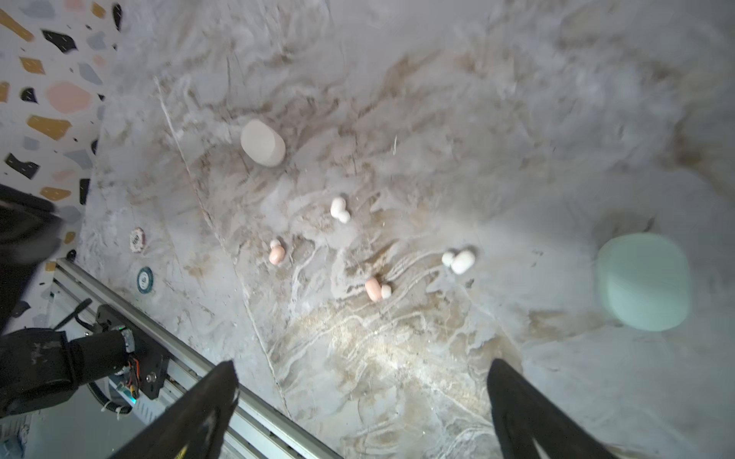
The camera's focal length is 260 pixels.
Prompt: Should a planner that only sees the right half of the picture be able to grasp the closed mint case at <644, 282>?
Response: Yes.

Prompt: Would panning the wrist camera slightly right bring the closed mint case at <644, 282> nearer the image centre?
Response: Yes.

